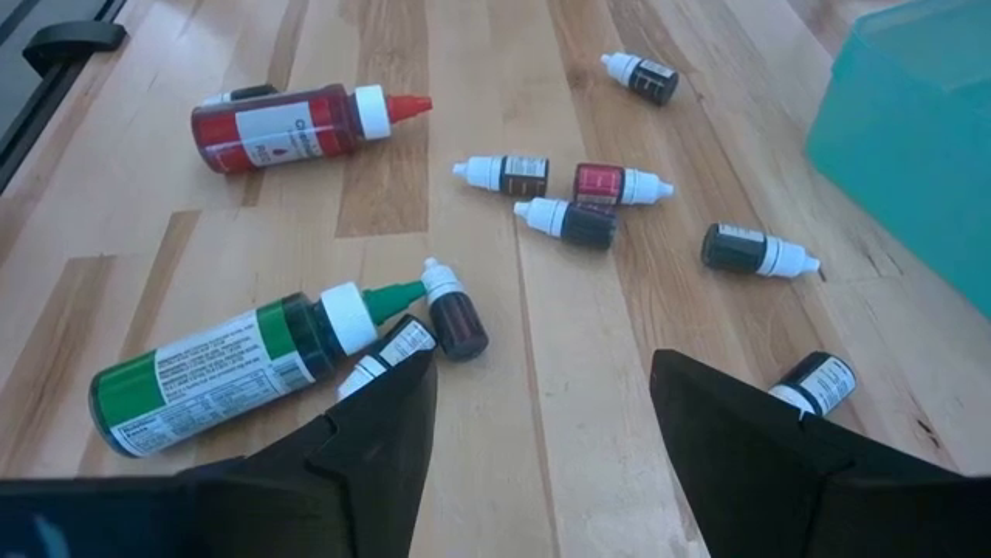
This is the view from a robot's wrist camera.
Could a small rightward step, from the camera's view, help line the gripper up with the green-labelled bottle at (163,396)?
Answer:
No
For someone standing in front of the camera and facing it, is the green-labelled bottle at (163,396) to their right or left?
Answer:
Right
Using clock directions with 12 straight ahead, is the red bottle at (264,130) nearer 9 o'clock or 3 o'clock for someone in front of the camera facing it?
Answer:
3 o'clock
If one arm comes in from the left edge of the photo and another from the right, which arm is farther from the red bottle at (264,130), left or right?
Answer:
Right
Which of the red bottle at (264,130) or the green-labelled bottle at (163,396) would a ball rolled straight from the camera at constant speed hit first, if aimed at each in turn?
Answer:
The green-labelled bottle
